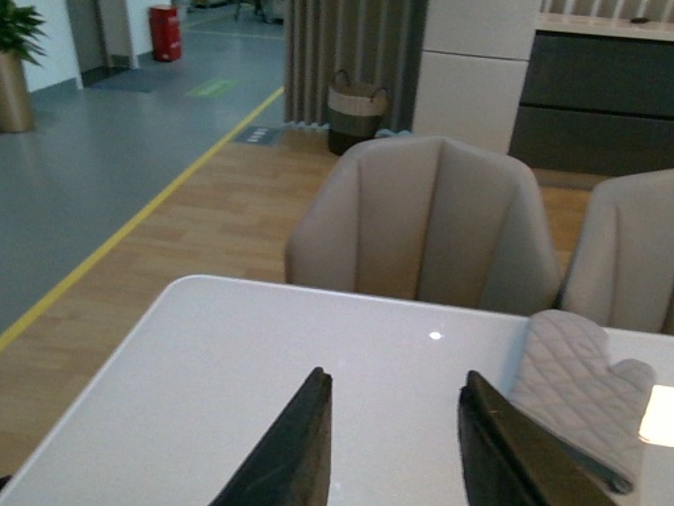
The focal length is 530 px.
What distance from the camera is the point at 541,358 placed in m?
0.635

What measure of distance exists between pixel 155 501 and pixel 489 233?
25.44 inches

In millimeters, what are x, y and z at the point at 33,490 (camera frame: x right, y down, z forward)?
(-285, 223, 484)

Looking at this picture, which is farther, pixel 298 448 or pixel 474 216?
pixel 474 216

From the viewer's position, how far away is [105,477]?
1.639 feet

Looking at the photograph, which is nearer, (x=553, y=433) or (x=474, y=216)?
(x=553, y=433)

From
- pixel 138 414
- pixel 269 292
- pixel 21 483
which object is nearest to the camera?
pixel 21 483

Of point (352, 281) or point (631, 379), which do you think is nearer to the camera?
point (631, 379)

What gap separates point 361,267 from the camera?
36.98 inches

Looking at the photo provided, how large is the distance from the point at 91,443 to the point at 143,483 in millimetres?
83

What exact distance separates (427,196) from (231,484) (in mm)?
857

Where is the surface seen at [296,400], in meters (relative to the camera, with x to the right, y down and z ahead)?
(-0.007, 0.025, 0.087)

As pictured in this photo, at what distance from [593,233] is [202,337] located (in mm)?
627

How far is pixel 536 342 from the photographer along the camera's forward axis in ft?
2.169

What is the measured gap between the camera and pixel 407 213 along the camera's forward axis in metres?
0.899

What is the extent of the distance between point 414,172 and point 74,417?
1.991 ft

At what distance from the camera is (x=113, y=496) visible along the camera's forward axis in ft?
1.583

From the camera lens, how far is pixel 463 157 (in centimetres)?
87.0

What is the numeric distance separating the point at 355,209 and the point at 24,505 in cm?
61.0

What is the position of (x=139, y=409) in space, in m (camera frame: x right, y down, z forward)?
(-0.219, 0.174, 0.579)

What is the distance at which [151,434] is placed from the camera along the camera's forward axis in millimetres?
548

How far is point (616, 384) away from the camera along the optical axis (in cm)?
59.5

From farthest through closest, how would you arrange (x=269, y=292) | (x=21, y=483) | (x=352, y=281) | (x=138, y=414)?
(x=352, y=281) > (x=269, y=292) > (x=138, y=414) > (x=21, y=483)
